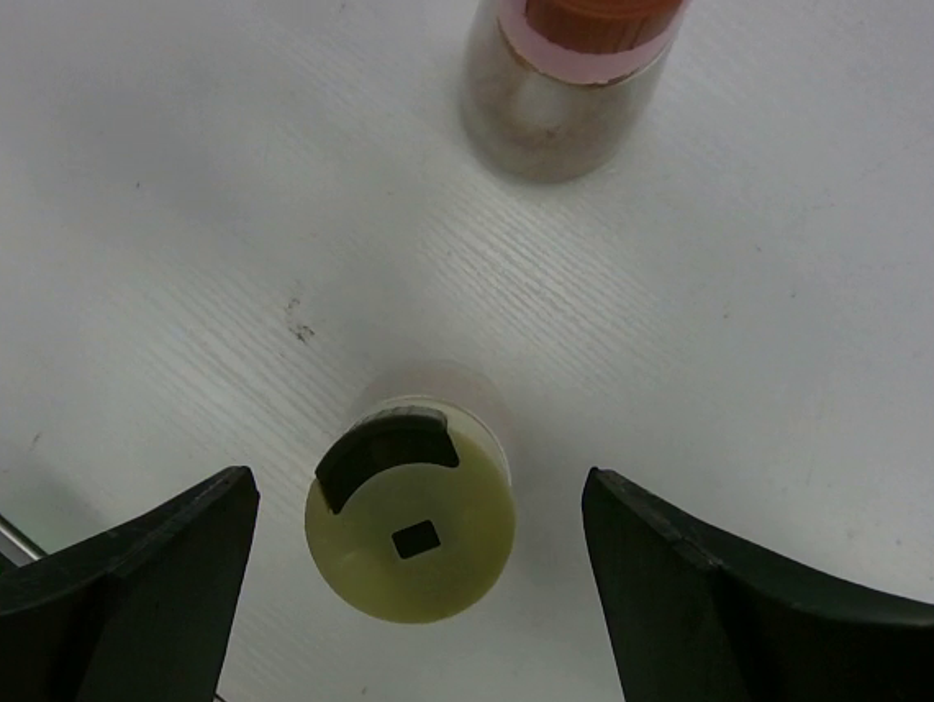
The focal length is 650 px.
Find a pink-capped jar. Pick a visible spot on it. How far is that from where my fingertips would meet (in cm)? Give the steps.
Where the fingertips would meet: pixel (415, 481), depth ≈ 14.9 cm
Pink-capped jar: pixel (561, 72), depth ≈ 15.2 cm
Ahead = object depth − fingertip depth = 15.2 − 14.9 = 0.3 cm
Right of the fingertips ≈ 3.5 cm
Down from the fingertips ≈ -9.6 cm
Total distance = √(ahead² + right² + down²) = √(0.3² + 3.5² + (-9.6)²) = 10.2 cm
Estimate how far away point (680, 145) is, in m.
0.230
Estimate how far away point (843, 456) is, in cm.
23.6
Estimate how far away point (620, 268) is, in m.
0.235
